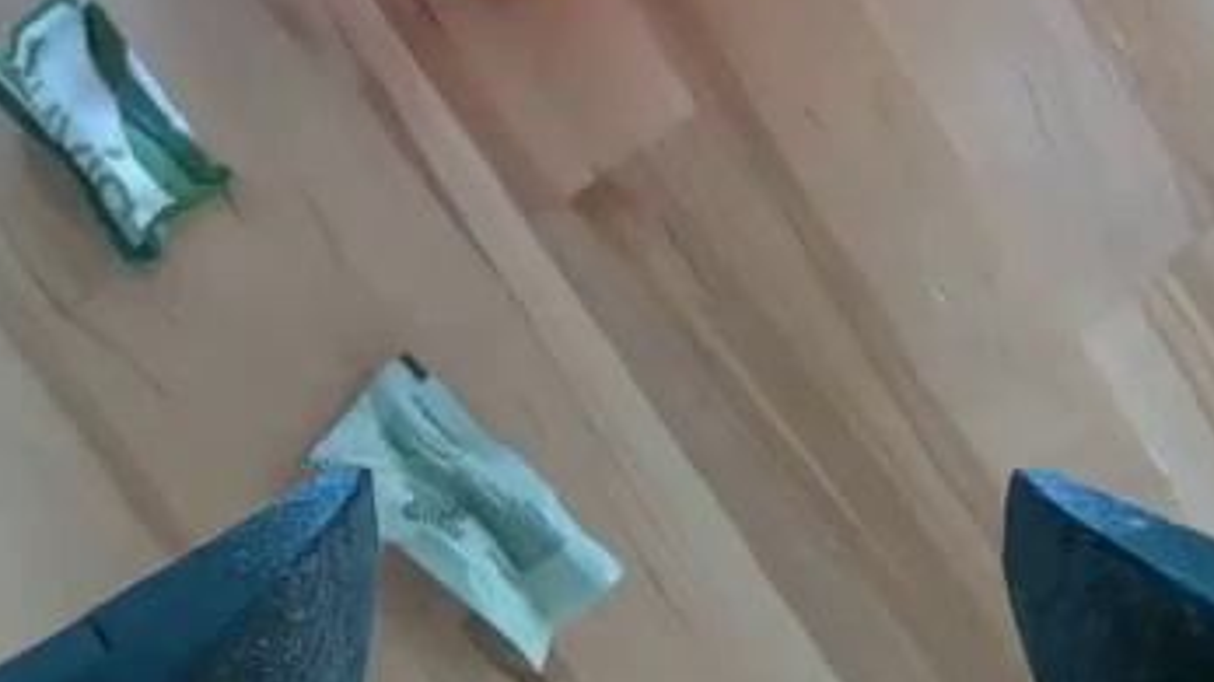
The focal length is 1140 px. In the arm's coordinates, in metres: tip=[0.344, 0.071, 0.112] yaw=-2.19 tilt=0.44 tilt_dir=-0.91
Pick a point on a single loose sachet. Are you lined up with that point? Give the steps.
Single loose sachet: at (467, 512)
Spot straight below the gripper: (570, 447)
Error right in the picture: about -0.021 m
Error up in the picture: about -0.012 m
Picture right, in the arm's axes = (cos(yaw), sin(yaw)) = (cos(-2.19), sin(-2.19)) = (-0.580, -0.814)
Picture up, in the arm's axes = (-sin(yaw), cos(yaw)) = (0.814, -0.580)
Move = error right * picture right + error up * picture up = -0.021 * (-0.580, -0.814) + (-0.012) * (0.814, -0.580) = (0.002, 0.024) m
Goal = tip + move = (0.344, 0.071) + (0.002, 0.024) = (0.346, 0.095) m
Length of the move = sqrt(0.002^2 + 0.024^2) = 0.024 m
Lined up (within 0.02 m)? 0.024 >= 0.02, so no
